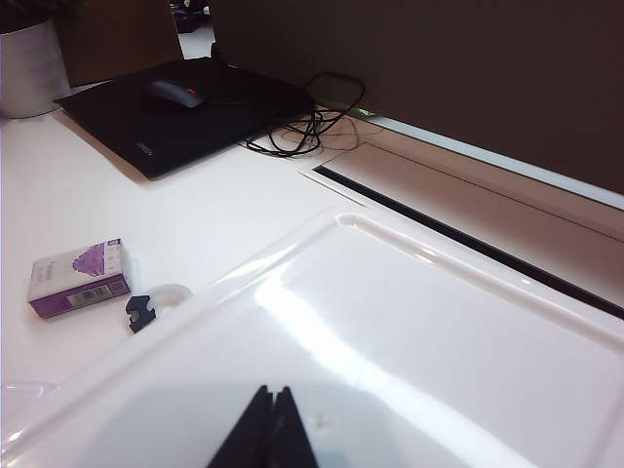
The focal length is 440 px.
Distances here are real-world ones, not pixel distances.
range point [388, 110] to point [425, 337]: 33.6 cm
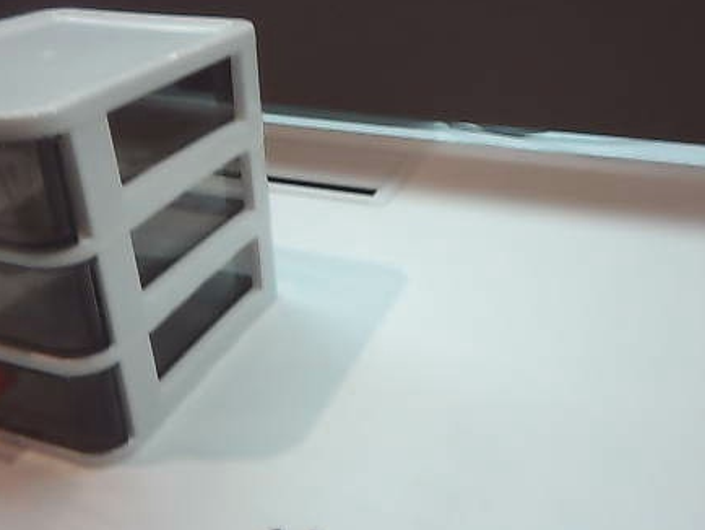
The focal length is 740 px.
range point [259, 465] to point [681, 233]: 33.5 cm
